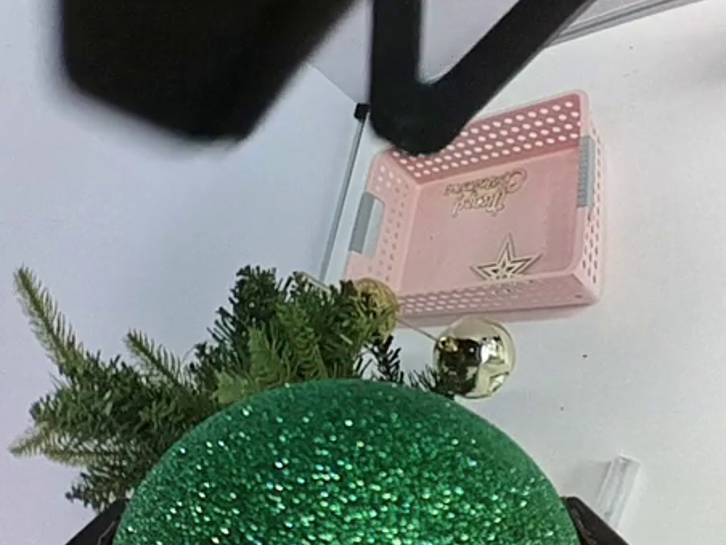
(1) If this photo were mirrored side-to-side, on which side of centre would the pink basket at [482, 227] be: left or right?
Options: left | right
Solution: left
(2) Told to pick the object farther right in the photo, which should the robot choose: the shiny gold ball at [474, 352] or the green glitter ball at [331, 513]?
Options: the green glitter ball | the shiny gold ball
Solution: the shiny gold ball
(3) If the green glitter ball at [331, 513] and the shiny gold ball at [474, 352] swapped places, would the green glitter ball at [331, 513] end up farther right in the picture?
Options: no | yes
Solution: yes
